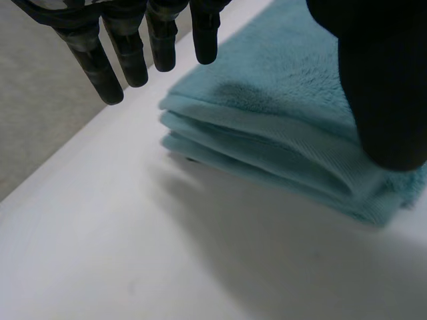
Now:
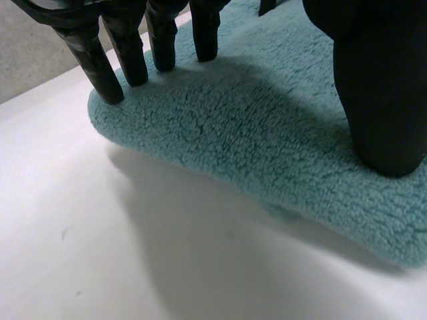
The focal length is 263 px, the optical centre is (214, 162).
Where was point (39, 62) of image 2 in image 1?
[63, 119]
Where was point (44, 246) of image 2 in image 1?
[114, 306]
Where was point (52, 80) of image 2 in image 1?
[78, 133]
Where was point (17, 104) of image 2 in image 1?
[53, 163]
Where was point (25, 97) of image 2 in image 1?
[59, 155]
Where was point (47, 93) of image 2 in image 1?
[77, 146]
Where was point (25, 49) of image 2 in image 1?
[49, 111]
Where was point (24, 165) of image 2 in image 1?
[73, 222]
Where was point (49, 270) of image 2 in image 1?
out of view
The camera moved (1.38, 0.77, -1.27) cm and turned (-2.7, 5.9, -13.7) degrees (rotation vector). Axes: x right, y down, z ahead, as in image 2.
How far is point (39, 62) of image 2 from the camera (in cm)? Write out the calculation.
In image 1: (63, 119)
Lens distortion: small
Without the rotation = (63, 119) rotated by (2.7, -5.9, 13.7) degrees = (40, 62)
Shift in x = 40 − 39 = 1 px, too small to triangulate
Depth by eye ≈ 54.1 cm
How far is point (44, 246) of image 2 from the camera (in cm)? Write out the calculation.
In image 1: (114, 306)
Lens distortion: small
Without the rotation = (114, 306) rotated by (2.7, -5.9, 13.7) degrees = (53, 266)
Shift in y = 266 − 246 = 20 px
Pixels from centre = 266 − 162 = 104 px
Depth = (focal length × move down − pixels from centre × move ahead) / shift = (263 × 0.77 − 104 × (-1.27)) / 20 = (202.51 − (-132.08)) / 20 = 334.59 / 20 = 16.7 cm
